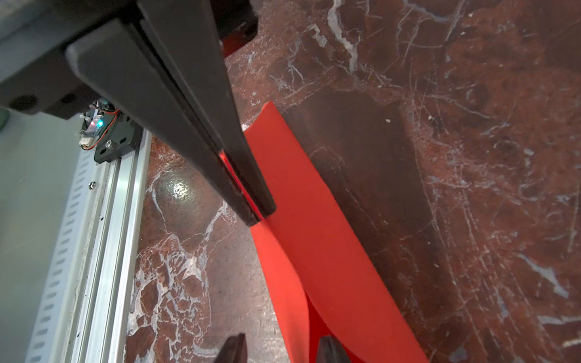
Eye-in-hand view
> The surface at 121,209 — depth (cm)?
27.5
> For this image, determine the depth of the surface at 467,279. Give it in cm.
13.8
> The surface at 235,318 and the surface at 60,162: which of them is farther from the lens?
surface at 60,162
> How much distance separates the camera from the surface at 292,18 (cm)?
28.7
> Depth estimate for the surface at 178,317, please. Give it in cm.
19.5
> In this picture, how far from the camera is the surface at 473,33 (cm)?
19.4
